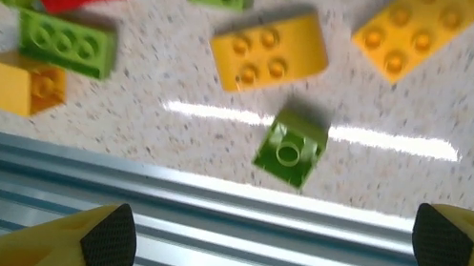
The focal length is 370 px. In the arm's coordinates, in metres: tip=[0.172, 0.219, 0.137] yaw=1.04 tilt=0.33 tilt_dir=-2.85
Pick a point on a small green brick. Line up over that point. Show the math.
Small green brick: at (291, 150)
Where the gripper would land: (325, 93)
Gap right in the picture ≈ -0.016 m
Gap up in the picture ≈ -0.028 m
Picture right, in the arm's axes = (cos(yaw), sin(yaw)) = (cos(1.04), sin(1.04)) = (0.506, 0.862)
Picture up, in the arm's axes = (-sin(yaw), cos(yaw)) = (-0.862, 0.506)
Move = gap right × picture right + gap up × picture up = -0.016 × (0.506, 0.862) + (-0.028) × (-0.862, 0.506) = (0.016, -0.028) m
Target = tip + move = (0.172, 0.219) + (0.016, -0.028) = (0.188, 0.191) m
Distance to move = √(0.016² + (-0.028)²) = 0.032 m
Lined up to begin with (within 0.02 m)? 0.032 ≥ 0.02, so no
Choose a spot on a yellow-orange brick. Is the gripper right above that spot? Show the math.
Yellow-orange brick: at (269, 51)
Where the gripper would land: (325, 93)
Gap right in the picture ≈ -0.027 m
Gap up in the picture ≈ 0.027 m
Picture right, in the arm's axes = (cos(yaw), sin(yaw)) = (cos(1.04), sin(1.04)) = (0.506, 0.862)
Picture up, in the arm's axes = (-sin(yaw), cos(yaw)) = (-0.862, 0.506)
Move = gap right × picture right + gap up × picture up = -0.027 × (0.506, 0.862) + 0.027 × (-0.862, 0.506) = (-0.037, -0.010) m
Target = tip + move = (0.172, 0.219) + (-0.037, -0.010) = (0.135, 0.209) m
Distance to move = √((-0.037)² + (-0.010)²) = 0.038 m
Lined up (within 0.02 m)? 0.038 ≥ 0.02, so no
